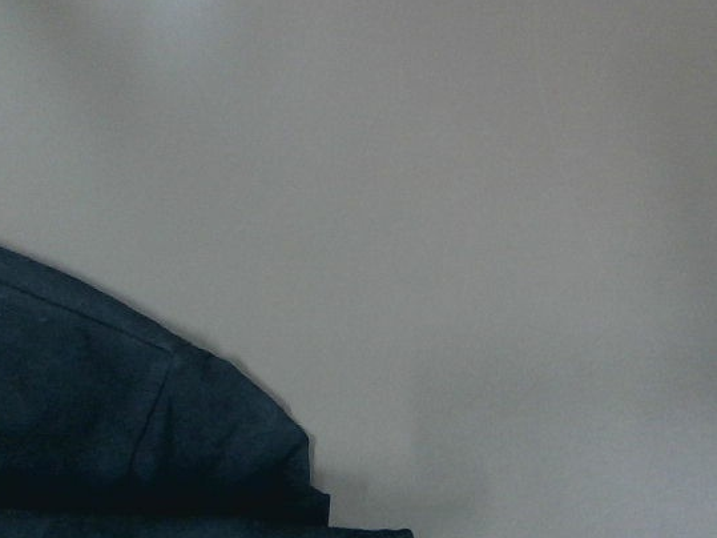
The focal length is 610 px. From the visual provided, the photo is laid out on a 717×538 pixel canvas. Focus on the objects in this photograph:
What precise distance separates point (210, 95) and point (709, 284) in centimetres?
24.0

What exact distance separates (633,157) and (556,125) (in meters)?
0.038

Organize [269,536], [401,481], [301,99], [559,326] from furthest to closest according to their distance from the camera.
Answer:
[301,99] > [559,326] > [401,481] > [269,536]

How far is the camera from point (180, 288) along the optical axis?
0.853 feet

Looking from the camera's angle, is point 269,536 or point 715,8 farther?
point 715,8

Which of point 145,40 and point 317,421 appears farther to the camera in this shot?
point 145,40

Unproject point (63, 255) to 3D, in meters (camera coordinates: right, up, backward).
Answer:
(-0.125, 0.006, -0.263)

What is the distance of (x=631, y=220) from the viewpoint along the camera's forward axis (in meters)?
0.275

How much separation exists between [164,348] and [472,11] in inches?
8.53

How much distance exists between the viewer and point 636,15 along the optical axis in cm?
31.0

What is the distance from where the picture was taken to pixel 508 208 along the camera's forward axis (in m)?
0.275

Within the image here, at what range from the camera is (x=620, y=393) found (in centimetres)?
25.2

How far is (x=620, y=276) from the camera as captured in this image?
0.267 metres

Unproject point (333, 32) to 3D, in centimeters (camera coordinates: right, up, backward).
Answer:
(-1.2, 11.4, -30.0)

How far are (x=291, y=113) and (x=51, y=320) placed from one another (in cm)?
13.6

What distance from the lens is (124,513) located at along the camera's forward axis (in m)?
0.232

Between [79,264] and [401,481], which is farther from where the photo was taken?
[79,264]

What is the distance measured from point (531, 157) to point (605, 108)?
0.047 m

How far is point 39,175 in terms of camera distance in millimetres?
273

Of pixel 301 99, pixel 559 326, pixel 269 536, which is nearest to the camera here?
pixel 269 536

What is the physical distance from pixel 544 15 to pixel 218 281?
0.677 ft

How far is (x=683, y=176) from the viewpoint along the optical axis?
28.3cm

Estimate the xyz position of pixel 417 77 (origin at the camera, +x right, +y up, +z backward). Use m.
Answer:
(0.028, 0.091, -0.294)
